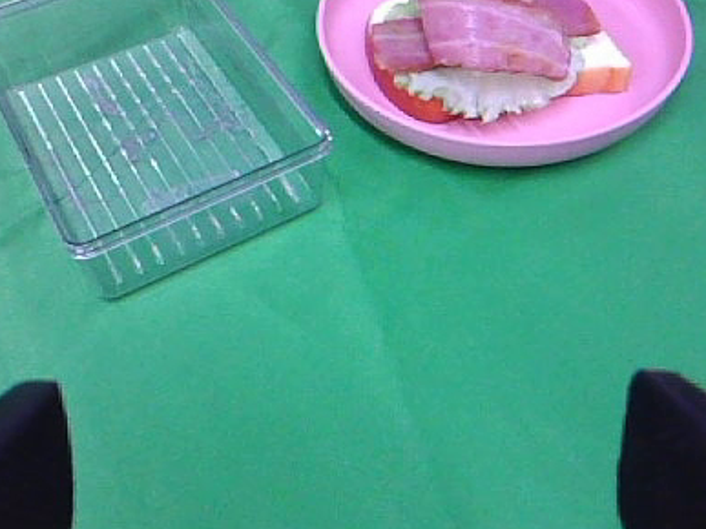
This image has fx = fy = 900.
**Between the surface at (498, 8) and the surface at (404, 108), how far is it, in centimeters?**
7.4 centimeters

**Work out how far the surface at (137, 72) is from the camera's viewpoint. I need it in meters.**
0.530 meters

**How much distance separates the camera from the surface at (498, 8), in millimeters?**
465 millimeters

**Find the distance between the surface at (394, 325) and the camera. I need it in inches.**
16.6 inches

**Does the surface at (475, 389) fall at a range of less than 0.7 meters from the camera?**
yes

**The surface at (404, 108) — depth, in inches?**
19.4 inches

